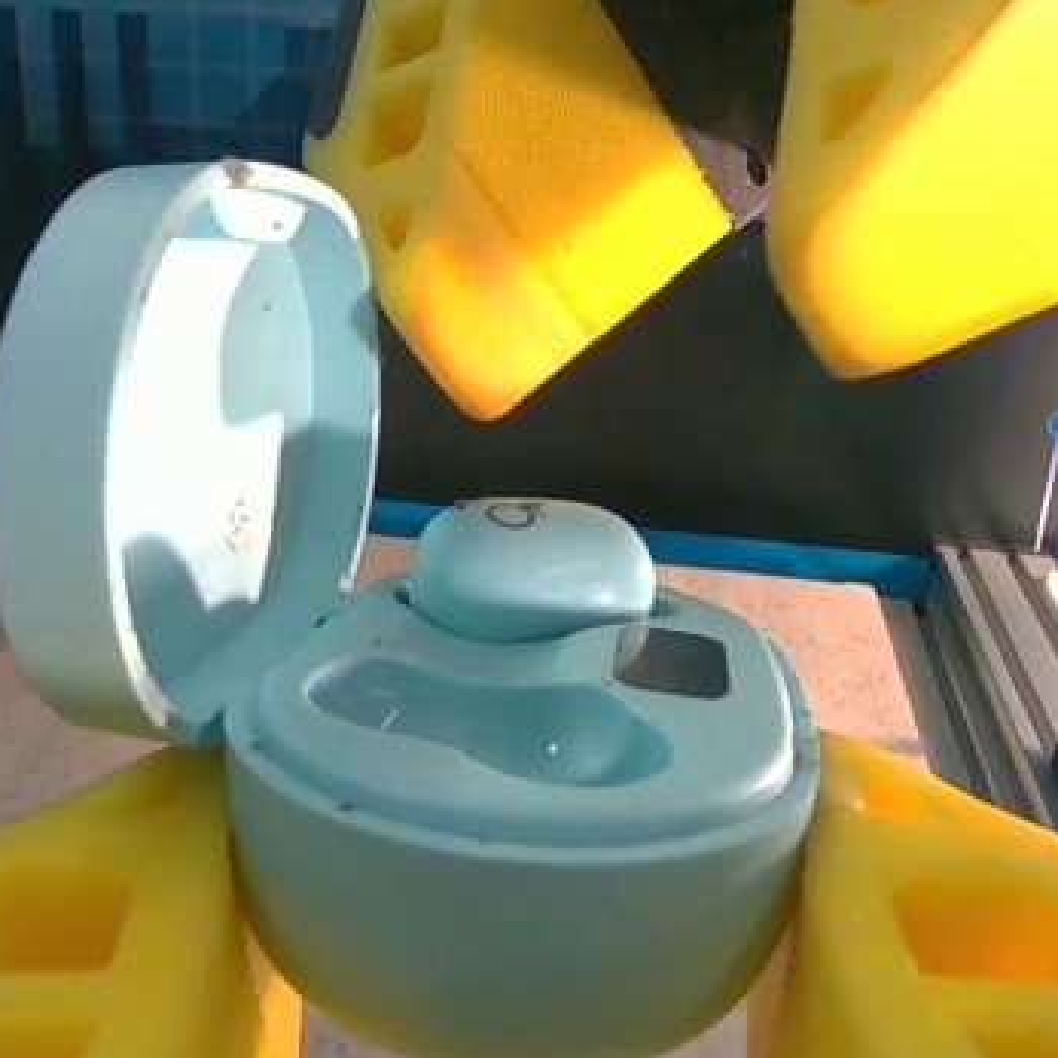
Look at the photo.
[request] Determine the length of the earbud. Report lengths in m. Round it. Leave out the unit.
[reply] 0.02
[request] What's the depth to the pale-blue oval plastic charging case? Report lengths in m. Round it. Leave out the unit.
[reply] 0.07
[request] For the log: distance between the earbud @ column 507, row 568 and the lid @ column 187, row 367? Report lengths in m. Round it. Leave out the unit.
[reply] 0.03
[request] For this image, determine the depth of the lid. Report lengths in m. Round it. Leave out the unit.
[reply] 0.09
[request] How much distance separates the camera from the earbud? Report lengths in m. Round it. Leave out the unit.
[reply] 0.09
